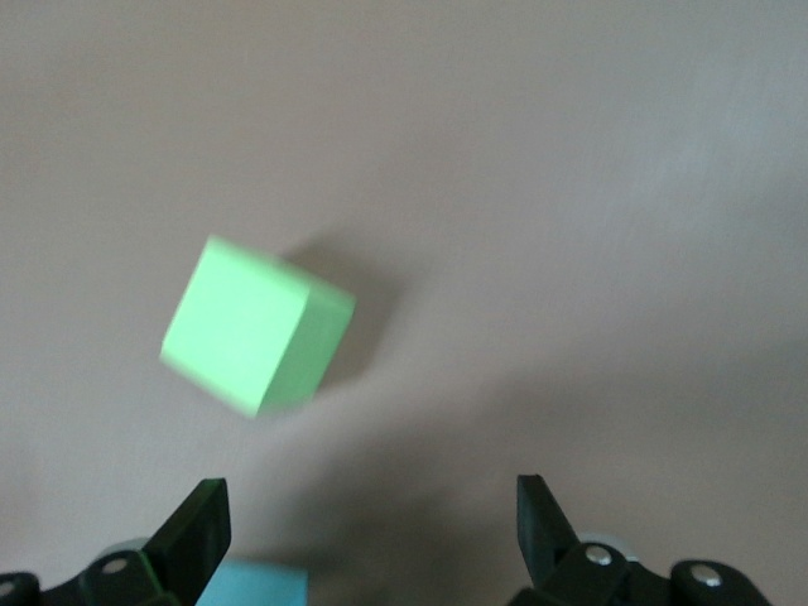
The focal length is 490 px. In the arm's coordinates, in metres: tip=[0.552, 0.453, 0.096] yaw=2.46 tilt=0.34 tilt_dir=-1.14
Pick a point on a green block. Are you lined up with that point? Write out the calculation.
Green block: at (256, 328)
Where the gripper would land: (441, 422)
Offset right in the image: about -0.071 m
Offset up in the image: about 0.052 m
Image right, in the arm's axes = (cos(yaw), sin(yaw)) = (cos(2.46), sin(2.46)) = (-0.777, 0.630)
Image up, in the arm's axes = (-sin(yaw), cos(yaw)) = (-0.630, -0.777)
Move = offset right * image right + offset up * image up = -0.071 * (-0.777, 0.630) + 0.052 * (-0.630, -0.777) = (0.022, -0.085) m
Goal = tip + move = (0.552, 0.453) + (0.022, -0.085) = (0.574, 0.368) m
Length of the move = sqrt(0.022^2 + (-0.085)^2) = 0.088 m
Lined up (within 0.02 m)? 0.088 >= 0.02, so no
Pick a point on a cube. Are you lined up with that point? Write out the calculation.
Cube: at (240, 583)
Where the gripper would land: (441, 422)
Offset right in the image: about -0.123 m
Offset up in the image: about -0.101 m
Image right, in the arm's axes = (cos(yaw), sin(yaw)) = (cos(2.46), sin(2.46)) = (-0.777, 0.630)
Image up, in the arm's axes = (-sin(yaw), cos(yaw)) = (-0.630, -0.777)
Move = offset right * image right + offset up * image up = -0.123 * (-0.777, 0.630) + (-0.101) * (-0.630, -0.777) = (0.159, 0.001) m
Goal = tip + move = (0.552, 0.453) + (0.159, 0.001) = (0.711, 0.454) m
Length of the move = sqrt(0.159^2 + 0.001^2) = 0.159 m
Lined up (within 0.02 m)? 0.159 >= 0.02, so no
